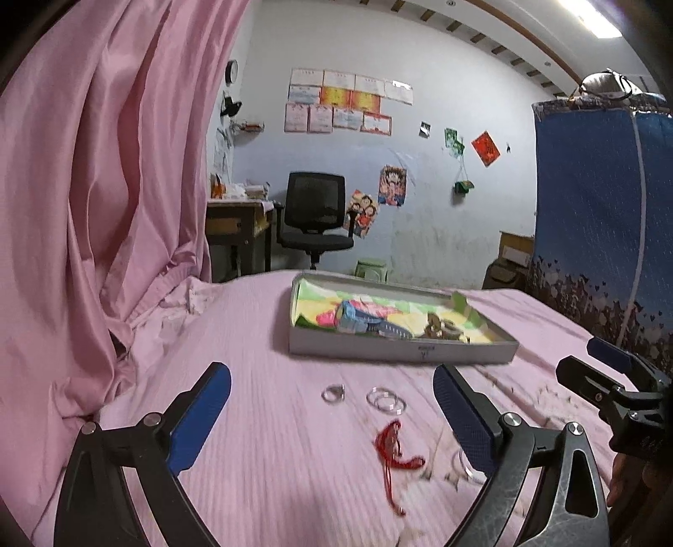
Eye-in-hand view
The blue watch seen at (356, 321) is at a depth of 31.6 cm.
Out of the shallow grey tray seen at (404, 351) and the surface at (479, 213), the one further from the camera is the surface at (479, 213).
From the viewpoint of this photo, the beige hair clip seen at (442, 329) is 32.5 cm away.
The straight-line distance between the surface at (547, 234) and the shallow grey tray seen at (404, 351) is 141.3 cm.
The surface at (547, 234) lies at roughly 105.1 cm from the camera.
Of the surface at (428, 325) and the surface at (184, 443), the one sitting further away is the surface at (428, 325).
The camera is separated from the surface at (162, 386) by 19.4 cm.
